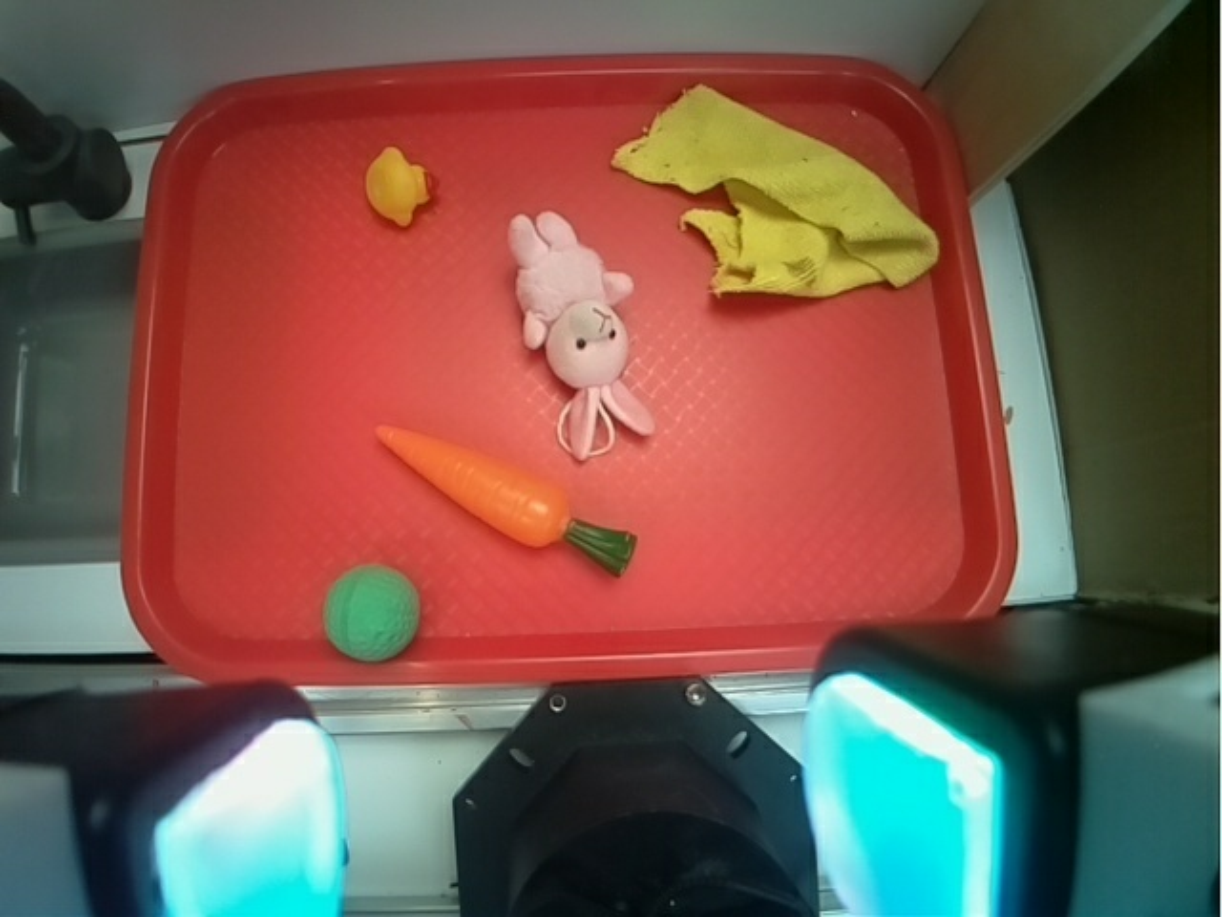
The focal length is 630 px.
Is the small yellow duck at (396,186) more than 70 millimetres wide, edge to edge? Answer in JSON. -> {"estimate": false}
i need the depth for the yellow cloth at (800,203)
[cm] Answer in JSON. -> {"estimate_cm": 29.0}
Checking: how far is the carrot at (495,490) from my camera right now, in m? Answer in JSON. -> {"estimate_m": 0.267}
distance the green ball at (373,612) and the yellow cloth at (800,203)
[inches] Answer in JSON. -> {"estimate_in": 10.4}
